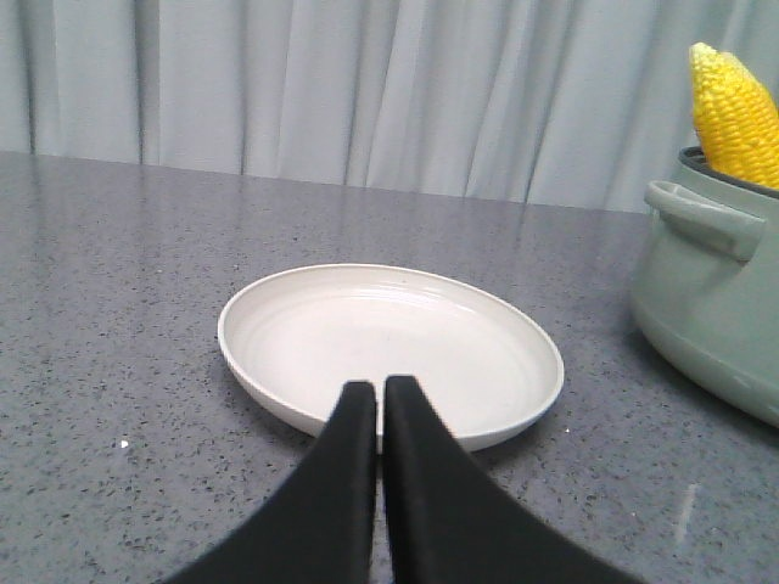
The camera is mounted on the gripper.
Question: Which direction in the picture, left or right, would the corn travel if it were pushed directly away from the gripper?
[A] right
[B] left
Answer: A

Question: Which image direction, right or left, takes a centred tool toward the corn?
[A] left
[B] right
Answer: B

